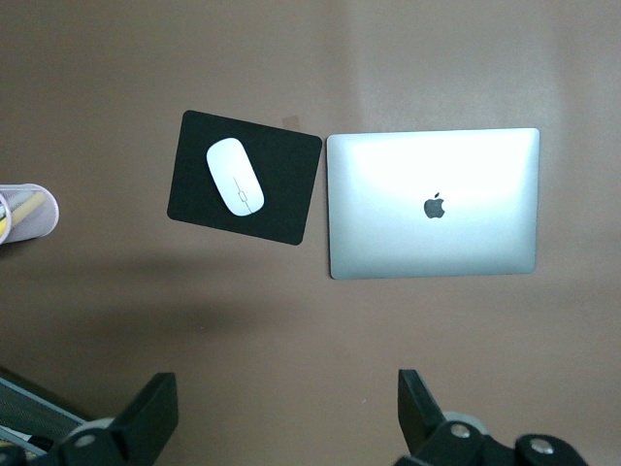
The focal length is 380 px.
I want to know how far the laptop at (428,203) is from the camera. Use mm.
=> roughly 543 mm
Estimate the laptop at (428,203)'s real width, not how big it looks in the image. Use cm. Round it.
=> roughly 21 cm
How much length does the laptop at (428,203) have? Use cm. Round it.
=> roughly 30 cm
